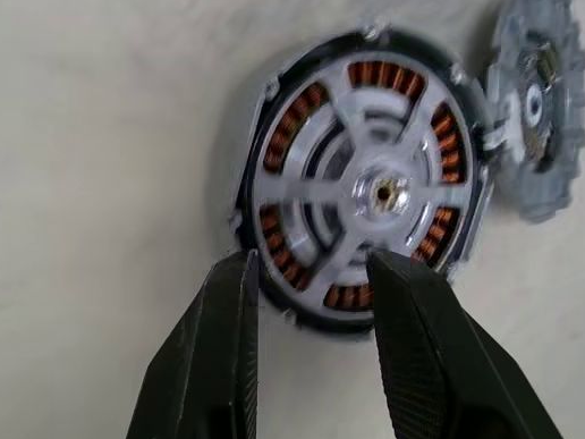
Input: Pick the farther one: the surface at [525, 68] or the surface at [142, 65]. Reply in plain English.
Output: The more distant is the surface at [525, 68].
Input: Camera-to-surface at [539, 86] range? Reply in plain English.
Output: Close to 16.9 centimeters.
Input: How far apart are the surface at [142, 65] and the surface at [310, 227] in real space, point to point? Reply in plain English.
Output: About 5.9 centimeters.
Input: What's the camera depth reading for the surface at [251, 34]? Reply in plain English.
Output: I'd estimate 11.9 centimeters.
